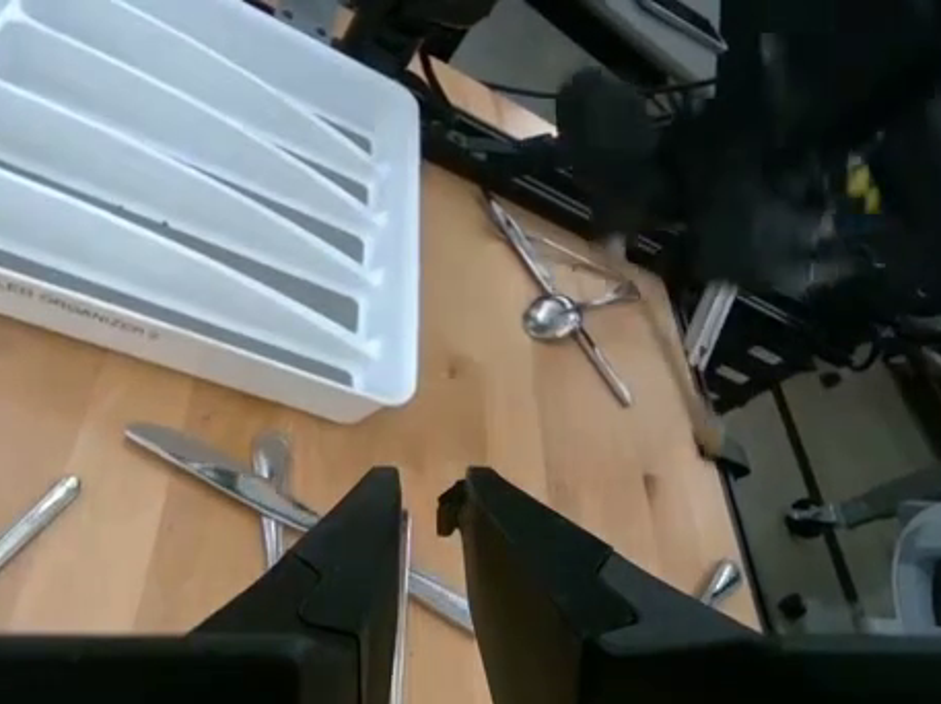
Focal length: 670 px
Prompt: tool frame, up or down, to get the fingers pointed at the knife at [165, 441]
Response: Down

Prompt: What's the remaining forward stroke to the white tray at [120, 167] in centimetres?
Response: 29.0 centimeters

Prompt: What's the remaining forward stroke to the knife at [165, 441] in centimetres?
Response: 19.6 centimeters

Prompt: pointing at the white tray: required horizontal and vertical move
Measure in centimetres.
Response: Left by 15.6 centimeters and up by 3.9 centimeters

